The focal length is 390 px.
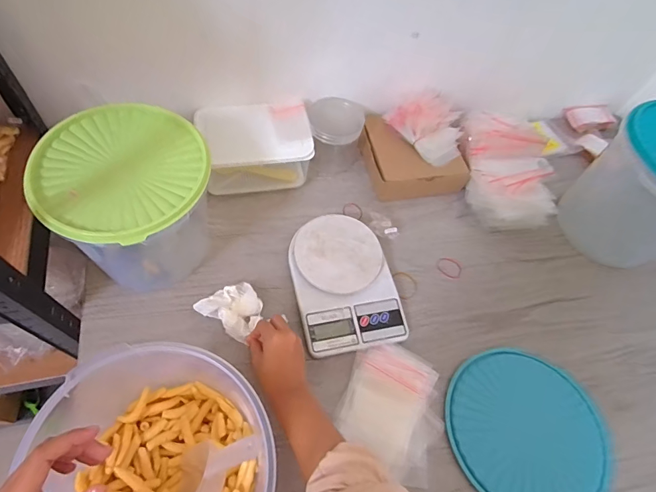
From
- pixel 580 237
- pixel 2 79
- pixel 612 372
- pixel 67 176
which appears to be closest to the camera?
pixel 67 176

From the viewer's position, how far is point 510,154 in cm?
73.5

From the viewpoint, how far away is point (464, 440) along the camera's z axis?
1.772 ft

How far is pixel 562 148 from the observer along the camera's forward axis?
857mm

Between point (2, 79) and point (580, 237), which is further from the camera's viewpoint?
point (580, 237)

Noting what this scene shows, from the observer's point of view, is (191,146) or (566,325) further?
(566,325)

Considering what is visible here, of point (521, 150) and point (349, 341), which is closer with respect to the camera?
point (349, 341)

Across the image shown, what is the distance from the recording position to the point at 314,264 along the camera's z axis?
59.5 cm

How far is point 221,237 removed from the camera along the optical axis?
0.628 metres

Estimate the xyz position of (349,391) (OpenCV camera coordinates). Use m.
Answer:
(0.027, 0.198, 0.540)

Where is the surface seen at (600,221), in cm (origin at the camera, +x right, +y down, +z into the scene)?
(44.4, -4.1, 69.9)

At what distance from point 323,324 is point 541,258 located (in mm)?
413

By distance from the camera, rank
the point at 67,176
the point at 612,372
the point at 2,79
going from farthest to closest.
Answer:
the point at 612,372, the point at 2,79, the point at 67,176

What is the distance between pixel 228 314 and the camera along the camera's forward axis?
21.77 inches

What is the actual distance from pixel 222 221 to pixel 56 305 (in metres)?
0.275

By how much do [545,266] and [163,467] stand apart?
659 millimetres

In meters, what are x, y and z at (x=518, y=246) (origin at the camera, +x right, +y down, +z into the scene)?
(0.329, 0.000, 0.729)

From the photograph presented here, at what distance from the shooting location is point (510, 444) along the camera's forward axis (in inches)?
21.55

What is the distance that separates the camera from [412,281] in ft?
2.122

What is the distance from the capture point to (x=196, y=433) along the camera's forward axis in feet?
1.460

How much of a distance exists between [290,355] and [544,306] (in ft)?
1.485

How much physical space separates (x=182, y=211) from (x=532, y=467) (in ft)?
1.789

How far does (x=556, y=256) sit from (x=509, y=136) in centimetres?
22.5
